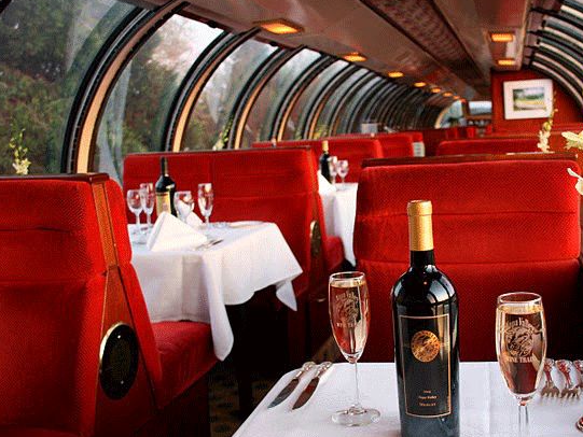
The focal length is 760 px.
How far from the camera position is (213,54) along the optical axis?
32.9 ft

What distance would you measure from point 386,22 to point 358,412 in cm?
852

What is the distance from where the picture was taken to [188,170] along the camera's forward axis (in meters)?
4.85

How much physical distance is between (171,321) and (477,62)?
576 inches

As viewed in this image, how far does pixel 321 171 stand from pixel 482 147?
5.37ft

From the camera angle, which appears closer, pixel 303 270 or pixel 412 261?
pixel 412 261

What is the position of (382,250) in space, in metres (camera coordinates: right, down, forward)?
(0.30, 0.11, 2.55)

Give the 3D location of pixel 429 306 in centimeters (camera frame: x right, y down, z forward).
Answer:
(21, 13, 116)

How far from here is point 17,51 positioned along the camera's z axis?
24.2ft

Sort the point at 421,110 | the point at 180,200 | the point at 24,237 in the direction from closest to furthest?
1. the point at 24,237
2. the point at 180,200
3. the point at 421,110

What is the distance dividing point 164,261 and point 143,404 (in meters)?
0.80

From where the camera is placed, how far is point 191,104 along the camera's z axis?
9998mm

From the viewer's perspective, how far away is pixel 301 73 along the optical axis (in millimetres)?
14586

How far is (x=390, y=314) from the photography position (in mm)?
2570

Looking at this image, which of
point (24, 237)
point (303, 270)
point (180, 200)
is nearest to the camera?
point (24, 237)

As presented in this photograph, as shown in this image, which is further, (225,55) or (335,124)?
(335,124)

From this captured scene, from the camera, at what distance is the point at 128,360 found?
2.58m

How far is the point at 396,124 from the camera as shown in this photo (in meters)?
29.3

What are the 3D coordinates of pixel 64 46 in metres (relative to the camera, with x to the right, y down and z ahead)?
(-2.29, -1.74, 7.83)

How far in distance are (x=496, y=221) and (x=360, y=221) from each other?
1.48 ft

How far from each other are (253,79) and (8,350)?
410 inches

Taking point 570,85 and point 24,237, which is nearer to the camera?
point 24,237

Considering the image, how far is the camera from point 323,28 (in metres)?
9.03
